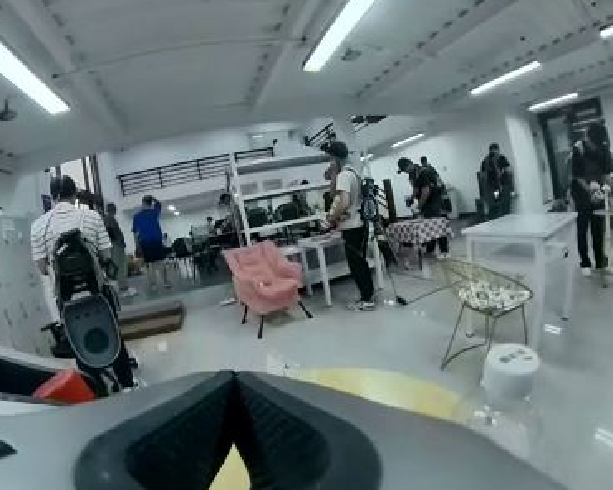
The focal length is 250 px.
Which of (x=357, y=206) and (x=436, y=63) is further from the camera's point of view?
(x=436, y=63)

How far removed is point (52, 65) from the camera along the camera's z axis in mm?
1208

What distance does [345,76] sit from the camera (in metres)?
3.398

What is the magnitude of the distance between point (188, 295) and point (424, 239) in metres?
3.564

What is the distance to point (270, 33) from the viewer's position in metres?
2.107

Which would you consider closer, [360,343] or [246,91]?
[360,343]

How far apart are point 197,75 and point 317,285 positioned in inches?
127.07

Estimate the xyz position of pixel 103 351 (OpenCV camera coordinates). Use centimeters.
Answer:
(-126.0, 70.9, 117.4)

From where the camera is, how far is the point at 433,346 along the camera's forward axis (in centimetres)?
182.6

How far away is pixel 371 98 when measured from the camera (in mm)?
3974

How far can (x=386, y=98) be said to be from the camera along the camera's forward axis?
14.280 ft

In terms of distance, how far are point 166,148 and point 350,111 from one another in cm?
363.2

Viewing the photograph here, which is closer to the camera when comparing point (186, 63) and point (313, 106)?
point (186, 63)

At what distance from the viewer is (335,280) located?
12.594 ft

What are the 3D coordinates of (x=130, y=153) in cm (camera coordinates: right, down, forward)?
(-352.6, -199.0, 414.2)

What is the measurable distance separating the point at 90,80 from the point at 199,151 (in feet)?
10.187

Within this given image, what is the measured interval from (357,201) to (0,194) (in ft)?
15.714

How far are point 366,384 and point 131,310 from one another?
12.082 feet

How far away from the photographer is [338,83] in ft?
11.743

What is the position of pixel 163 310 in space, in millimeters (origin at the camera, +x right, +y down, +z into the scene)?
(-1985, 947, 3065)

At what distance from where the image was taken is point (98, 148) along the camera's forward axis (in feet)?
8.899
